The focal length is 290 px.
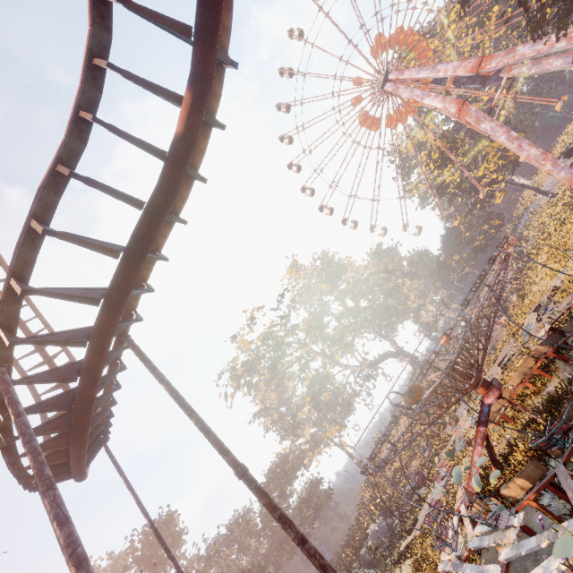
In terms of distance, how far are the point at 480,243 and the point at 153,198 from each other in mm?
62966

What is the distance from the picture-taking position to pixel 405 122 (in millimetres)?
43000

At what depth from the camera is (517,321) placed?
24625 mm

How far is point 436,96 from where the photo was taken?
3647cm

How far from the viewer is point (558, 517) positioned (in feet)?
22.4

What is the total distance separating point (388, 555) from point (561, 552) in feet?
83.1

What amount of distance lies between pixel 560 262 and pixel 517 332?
21.8ft

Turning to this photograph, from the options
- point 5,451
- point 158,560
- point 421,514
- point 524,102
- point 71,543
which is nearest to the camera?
point 71,543

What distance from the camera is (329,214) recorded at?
53531mm

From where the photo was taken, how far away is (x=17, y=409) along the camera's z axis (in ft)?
14.2

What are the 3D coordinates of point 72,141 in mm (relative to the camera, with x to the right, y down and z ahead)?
(-3090, -2097, 4129)

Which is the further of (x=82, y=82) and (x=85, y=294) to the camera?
(x=85, y=294)

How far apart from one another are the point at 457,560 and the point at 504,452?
16.3ft

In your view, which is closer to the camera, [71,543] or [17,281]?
[71,543]

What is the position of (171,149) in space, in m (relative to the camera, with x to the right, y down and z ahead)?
(-1.82, -2.16, 4.54)

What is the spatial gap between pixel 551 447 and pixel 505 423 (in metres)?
8.33

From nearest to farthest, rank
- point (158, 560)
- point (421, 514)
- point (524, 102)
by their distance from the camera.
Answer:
point (421, 514)
point (158, 560)
point (524, 102)

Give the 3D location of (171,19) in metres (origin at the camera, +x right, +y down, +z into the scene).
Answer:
(-1.58, -3.67, 3.93)

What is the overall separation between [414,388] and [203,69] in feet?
26.8

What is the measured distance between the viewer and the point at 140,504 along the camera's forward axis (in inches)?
390

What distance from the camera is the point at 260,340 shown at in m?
36.5

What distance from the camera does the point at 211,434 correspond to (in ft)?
16.3

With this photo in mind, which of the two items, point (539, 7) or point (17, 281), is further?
point (539, 7)
